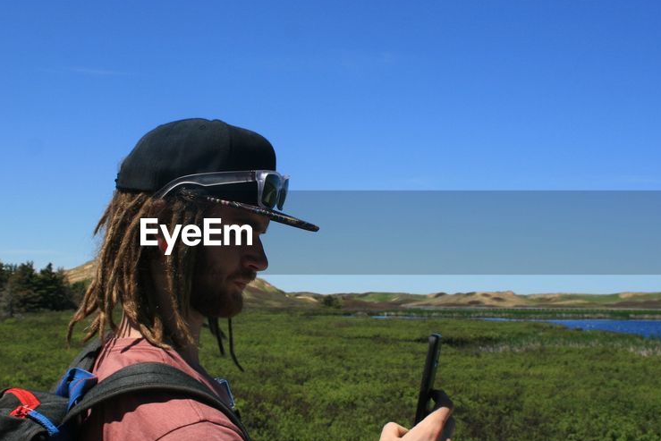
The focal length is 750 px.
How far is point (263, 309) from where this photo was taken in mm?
61475

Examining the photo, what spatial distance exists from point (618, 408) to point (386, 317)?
44273mm

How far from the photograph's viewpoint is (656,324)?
7638cm

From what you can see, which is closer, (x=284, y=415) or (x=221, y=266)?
(x=221, y=266)

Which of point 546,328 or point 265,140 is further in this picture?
point 546,328

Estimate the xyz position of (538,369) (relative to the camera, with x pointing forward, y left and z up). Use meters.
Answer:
(20.39, -5.56, -4.01)

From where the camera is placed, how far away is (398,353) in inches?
968

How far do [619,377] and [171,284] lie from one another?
19622 millimetres

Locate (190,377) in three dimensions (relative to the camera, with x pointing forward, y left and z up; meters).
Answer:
(1.12, 0.21, -0.24)

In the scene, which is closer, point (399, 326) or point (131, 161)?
point (131, 161)

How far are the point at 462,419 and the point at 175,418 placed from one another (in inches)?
506

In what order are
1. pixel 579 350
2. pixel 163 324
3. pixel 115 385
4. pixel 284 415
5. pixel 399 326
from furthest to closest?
pixel 399 326
pixel 579 350
pixel 284 415
pixel 163 324
pixel 115 385

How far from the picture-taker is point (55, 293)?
54069 millimetres

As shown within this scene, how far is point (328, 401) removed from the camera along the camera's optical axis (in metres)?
14.1

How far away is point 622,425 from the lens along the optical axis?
1257 centimetres

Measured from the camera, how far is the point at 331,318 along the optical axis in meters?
44.2

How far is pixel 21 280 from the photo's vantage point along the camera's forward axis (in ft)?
170

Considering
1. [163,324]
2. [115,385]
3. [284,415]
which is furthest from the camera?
[284,415]

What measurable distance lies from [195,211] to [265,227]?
0.48 ft

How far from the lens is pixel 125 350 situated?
4.07ft

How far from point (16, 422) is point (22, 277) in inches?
2186

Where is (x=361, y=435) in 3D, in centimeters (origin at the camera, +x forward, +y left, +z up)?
(1137, -47, -326)

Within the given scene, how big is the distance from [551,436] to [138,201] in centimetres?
1143
